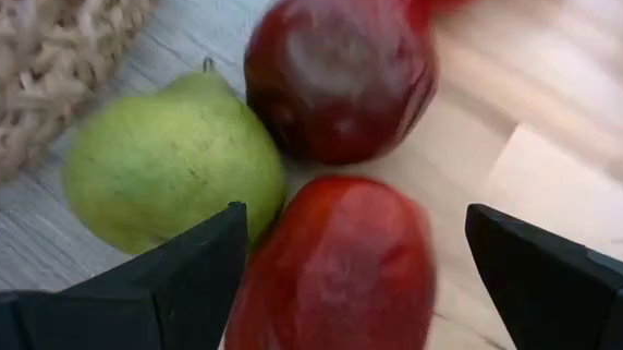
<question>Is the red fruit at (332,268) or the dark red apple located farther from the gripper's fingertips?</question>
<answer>the dark red apple</answer>
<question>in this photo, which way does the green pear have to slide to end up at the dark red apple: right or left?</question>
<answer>right</answer>
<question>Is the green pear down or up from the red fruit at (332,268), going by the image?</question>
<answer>up</answer>
